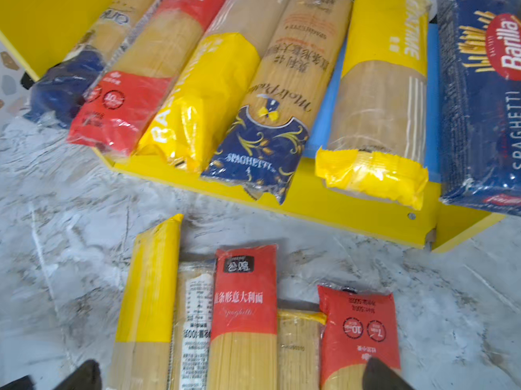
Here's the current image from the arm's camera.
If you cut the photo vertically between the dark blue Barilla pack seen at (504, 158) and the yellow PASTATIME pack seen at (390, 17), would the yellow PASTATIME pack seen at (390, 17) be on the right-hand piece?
no
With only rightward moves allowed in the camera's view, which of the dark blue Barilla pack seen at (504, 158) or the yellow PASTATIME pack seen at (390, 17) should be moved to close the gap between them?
the yellow PASTATIME pack
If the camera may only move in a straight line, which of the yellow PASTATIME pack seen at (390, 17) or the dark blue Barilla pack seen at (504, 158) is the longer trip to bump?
the yellow PASTATIME pack
